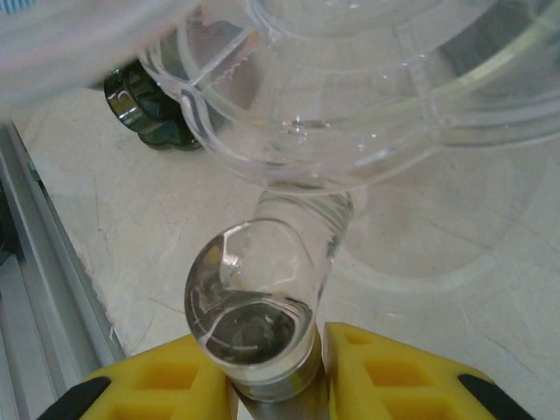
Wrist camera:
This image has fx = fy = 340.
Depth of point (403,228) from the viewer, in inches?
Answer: 6.0 in.
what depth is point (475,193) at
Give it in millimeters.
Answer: 145 mm.
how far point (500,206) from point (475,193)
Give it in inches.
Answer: 0.4 in.
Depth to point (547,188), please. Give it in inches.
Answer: 5.3 in.
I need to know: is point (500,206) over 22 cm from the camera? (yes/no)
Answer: No.
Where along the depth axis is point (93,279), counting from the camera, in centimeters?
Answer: 22.4 cm.
